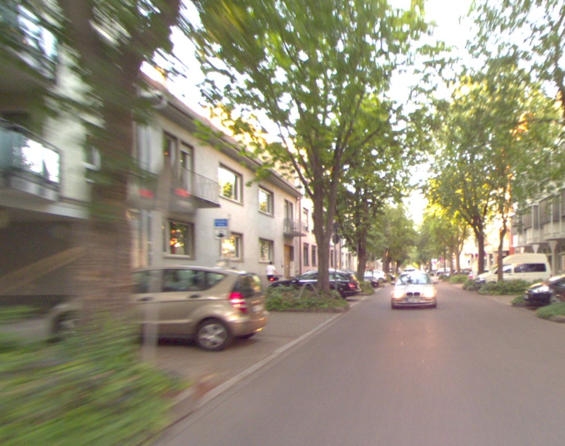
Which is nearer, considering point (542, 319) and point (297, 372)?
point (297, 372)

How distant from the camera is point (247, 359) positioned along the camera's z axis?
863 centimetres

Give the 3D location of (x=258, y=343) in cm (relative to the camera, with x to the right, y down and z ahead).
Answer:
(-42, 270, 1027)

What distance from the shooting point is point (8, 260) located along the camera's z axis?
17.7 metres

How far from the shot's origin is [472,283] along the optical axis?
1142 inches

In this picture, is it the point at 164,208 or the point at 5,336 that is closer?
the point at 164,208

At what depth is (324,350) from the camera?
9153 millimetres

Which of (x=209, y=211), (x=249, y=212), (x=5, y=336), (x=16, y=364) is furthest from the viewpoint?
(x=249, y=212)

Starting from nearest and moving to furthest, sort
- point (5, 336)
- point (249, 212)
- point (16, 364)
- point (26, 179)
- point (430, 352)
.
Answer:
point (16, 364)
point (430, 352)
point (5, 336)
point (26, 179)
point (249, 212)

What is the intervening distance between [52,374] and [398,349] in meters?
5.86

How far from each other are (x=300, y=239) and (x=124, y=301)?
106 ft

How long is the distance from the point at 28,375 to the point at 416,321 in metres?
10.3

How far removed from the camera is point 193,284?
988 cm

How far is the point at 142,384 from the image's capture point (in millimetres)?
5017

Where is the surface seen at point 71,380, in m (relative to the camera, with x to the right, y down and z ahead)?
(-1.80, 1.45, 4.65)

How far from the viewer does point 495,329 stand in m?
10.5

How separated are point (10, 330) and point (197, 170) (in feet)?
34.5

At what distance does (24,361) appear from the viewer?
17.5ft

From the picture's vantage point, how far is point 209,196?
73.2 ft

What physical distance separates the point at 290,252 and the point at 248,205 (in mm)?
10024

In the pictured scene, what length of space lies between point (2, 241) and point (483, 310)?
16.3 meters

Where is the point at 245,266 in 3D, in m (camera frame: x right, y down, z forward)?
(-1.65, 2.47, 26.00)

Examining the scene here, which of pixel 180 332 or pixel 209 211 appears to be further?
pixel 209 211
